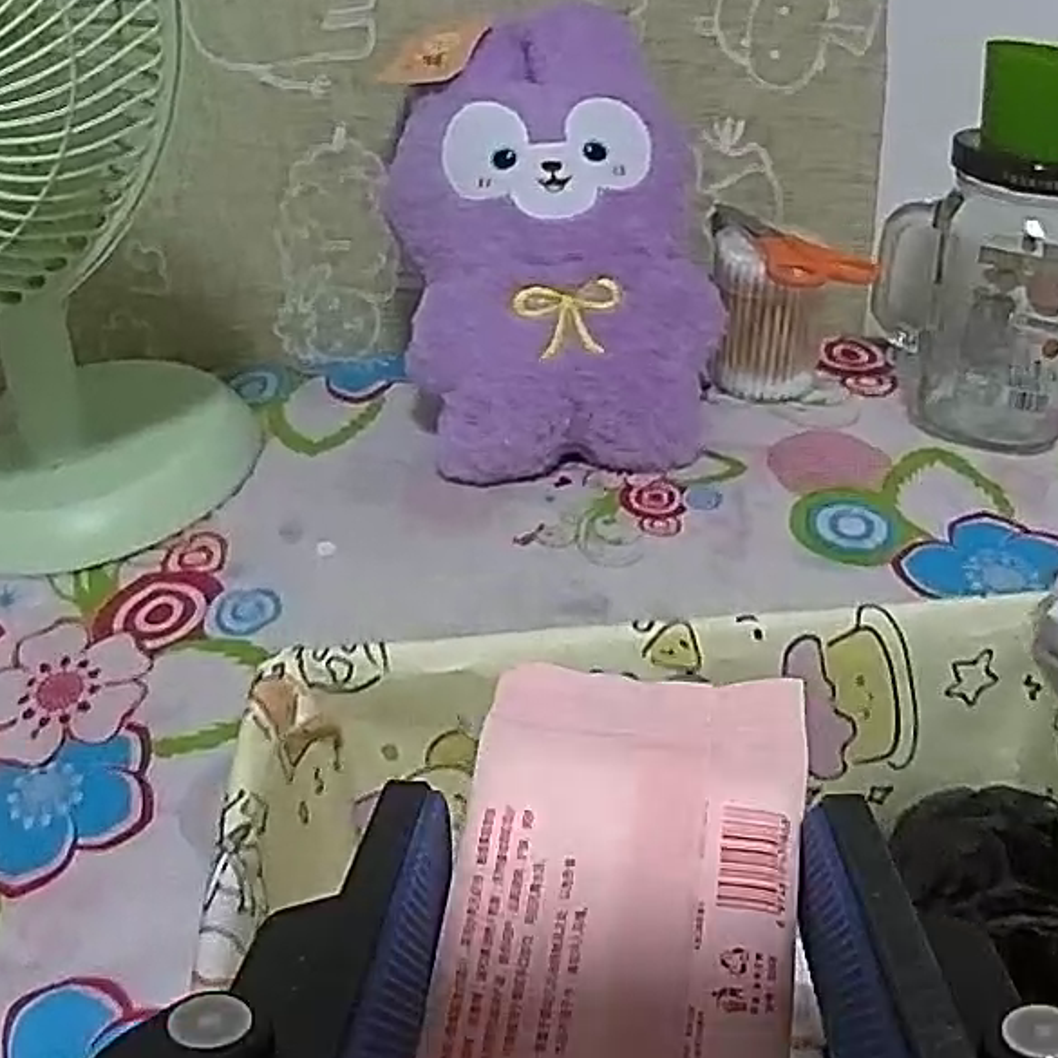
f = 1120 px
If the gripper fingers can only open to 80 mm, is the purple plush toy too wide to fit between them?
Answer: Yes.
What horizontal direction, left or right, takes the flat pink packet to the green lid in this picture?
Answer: Right.
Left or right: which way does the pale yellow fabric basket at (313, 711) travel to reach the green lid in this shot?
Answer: Right.
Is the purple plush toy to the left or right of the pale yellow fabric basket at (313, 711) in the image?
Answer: Right.
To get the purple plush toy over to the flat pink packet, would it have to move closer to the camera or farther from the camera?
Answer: Closer.
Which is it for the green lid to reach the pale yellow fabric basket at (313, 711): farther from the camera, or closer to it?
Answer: Closer.
